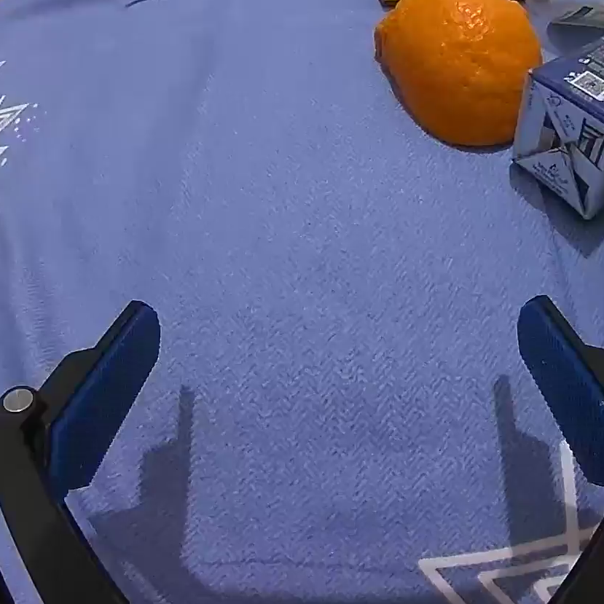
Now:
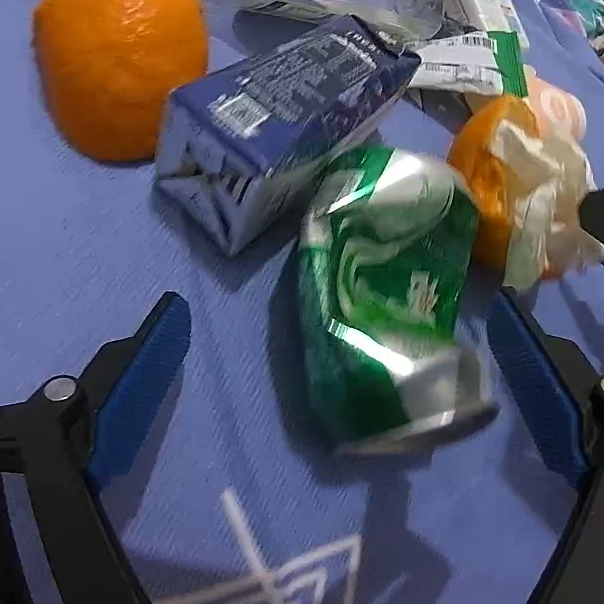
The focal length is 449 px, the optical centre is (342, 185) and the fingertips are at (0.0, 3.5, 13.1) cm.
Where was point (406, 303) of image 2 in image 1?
out of view
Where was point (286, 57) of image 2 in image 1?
out of view
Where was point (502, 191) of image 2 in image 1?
out of view
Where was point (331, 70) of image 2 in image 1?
out of view
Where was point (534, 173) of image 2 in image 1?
out of view
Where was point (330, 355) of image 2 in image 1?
out of view
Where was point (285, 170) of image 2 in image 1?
out of view
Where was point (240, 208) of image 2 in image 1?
[598, 168]
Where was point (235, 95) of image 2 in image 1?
[582, 71]
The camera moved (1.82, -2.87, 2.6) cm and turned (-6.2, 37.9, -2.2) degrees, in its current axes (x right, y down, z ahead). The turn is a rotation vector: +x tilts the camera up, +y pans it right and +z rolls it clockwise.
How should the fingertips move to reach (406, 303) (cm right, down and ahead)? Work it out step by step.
In image 1: out of view, so can't triangulate
Depth ≈ 14.9 cm
Right of the camera ≈ 2.2 cm
Down from the camera ≈ 4.1 cm
Offset = (right, down, depth) − fingertips = (2.2, 4.1, 14.9) − (0.0, 3.5, 13.1) = (2.2, 0.6, 1.8) cm
Between the fingers? no
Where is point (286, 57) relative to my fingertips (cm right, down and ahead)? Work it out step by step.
In image 1: out of view, so can't triangulate
Depth ≈ 15.8 cm
Right of the camera = (x − centre x) × depth ÷ focal length = (286 − 342) × 15.8 ÷ 449 = -2.0 cm
Down from the camera = (y − centre y) × depth ÷ focal length = (57 − 185) × 15.8 ÷ 449 = -4.5 cm
Offset = (right, down, depth) − fingertips = (-2.0, -4.5, 15.8) − (0.0, 3.5, 13.1) = (-2.0, -8.0, 2.7) cm
Between the fingers? no
